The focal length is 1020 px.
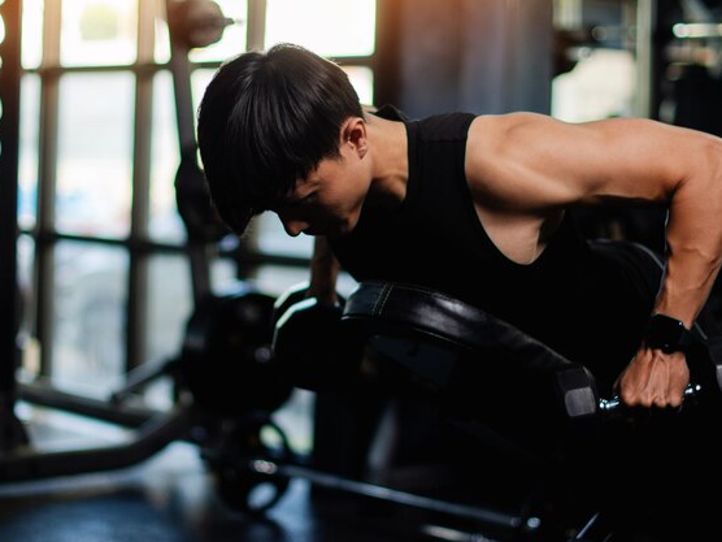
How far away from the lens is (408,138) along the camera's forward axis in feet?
4.01

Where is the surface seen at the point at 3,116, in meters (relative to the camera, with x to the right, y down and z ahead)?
(-0.92, -0.40, 2.61)

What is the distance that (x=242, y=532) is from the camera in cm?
247

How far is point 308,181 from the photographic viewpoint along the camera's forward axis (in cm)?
112

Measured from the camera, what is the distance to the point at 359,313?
107cm

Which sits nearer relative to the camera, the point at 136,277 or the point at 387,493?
the point at 387,493

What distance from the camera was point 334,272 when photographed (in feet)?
4.84

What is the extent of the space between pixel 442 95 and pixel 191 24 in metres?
0.68

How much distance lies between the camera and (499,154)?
46.0 inches

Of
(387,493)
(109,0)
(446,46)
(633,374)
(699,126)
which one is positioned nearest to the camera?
(633,374)

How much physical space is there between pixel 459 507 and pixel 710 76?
6.77ft

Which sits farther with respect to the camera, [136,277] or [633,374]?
[136,277]

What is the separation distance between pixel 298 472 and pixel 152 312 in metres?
1.60

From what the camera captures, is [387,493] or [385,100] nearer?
[387,493]

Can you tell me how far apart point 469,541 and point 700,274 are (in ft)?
4.17

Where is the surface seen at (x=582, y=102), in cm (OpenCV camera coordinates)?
(104, -80, 483)

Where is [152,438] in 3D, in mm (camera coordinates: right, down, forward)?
(-577, 464, 2819)

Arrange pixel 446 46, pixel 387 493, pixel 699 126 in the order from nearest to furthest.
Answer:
pixel 387 493 < pixel 446 46 < pixel 699 126

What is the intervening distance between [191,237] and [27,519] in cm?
82

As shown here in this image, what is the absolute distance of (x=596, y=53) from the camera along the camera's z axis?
198 inches

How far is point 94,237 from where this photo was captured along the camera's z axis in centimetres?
397

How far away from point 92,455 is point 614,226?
4.86 ft

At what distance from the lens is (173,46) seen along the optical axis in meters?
2.61
